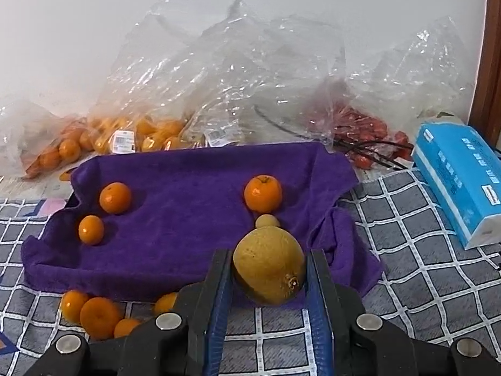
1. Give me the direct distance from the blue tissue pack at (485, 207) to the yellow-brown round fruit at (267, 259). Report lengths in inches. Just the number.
10.7
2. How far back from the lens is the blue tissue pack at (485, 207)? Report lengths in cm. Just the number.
27.6
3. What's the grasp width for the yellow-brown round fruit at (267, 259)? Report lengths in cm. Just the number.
2.5
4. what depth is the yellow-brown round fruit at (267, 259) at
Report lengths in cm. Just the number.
10.8
